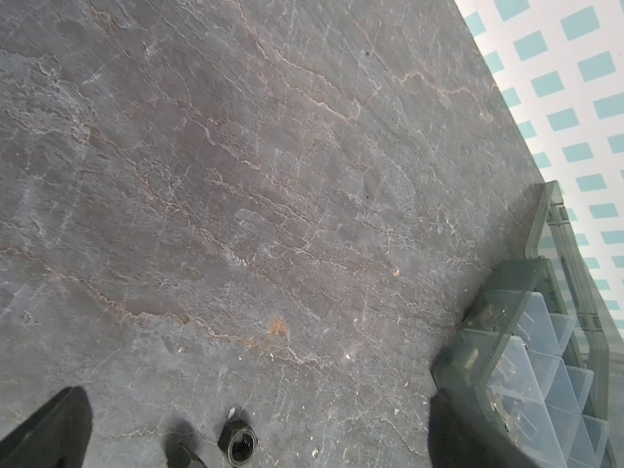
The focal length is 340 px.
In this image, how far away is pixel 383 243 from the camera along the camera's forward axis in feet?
1.090

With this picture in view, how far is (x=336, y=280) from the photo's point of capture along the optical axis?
0.289m

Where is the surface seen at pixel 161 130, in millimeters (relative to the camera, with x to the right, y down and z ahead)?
(-94, -60, 198)

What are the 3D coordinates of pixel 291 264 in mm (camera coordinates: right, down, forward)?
(-17, 21, 260)

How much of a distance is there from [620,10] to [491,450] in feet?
1.823

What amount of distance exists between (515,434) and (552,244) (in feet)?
0.929

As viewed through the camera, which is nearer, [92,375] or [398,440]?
[92,375]

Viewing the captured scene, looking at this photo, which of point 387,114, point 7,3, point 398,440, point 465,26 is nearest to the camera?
point 7,3

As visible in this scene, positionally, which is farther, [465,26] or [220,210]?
[465,26]

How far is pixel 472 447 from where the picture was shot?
0.083 meters

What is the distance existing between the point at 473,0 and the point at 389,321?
0.425 metres

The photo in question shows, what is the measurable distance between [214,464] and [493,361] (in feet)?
0.838

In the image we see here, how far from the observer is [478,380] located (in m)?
0.333

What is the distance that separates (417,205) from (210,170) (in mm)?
228

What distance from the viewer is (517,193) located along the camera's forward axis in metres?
0.528

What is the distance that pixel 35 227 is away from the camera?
0.153 metres

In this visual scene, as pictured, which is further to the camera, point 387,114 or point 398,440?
point 387,114

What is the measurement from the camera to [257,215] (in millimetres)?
242

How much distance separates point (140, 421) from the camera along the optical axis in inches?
7.20

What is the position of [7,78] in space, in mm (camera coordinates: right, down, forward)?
(-154, -74, 146)

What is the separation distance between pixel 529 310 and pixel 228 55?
0.384 meters

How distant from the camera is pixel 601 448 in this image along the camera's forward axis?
0.475 meters

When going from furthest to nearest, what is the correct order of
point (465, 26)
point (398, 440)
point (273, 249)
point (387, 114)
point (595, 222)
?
point (595, 222), point (465, 26), point (387, 114), point (398, 440), point (273, 249)
